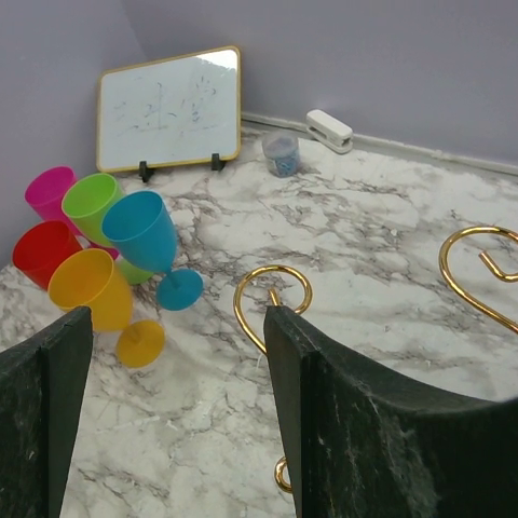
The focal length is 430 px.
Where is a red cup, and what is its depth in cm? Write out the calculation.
Pixel: (49, 243)
Edge pixels: (24, 274), (67, 225)
Size in the image = √((67 - 24)² + (274 - 225)²) = 65 px
True size ≈ 8.4 cm
Distance from the camera = focal length · true size / size in the image = 430 · 8.4 / 65 = 55.6 cm
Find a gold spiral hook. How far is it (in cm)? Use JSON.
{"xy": [509, 277], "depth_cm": 49.5}
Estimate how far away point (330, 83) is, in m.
0.699
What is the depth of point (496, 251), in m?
0.523
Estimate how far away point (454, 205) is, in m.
0.583
